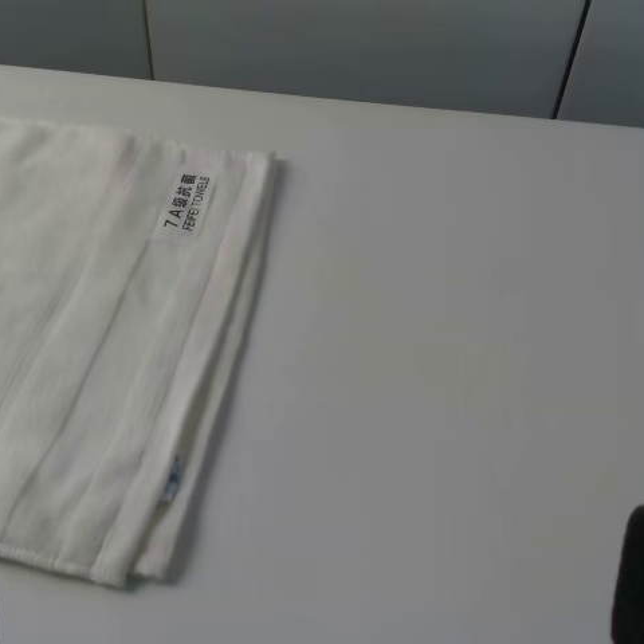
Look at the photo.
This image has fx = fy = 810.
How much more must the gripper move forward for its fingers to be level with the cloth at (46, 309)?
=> 14.4 in
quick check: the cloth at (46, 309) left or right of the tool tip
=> Left
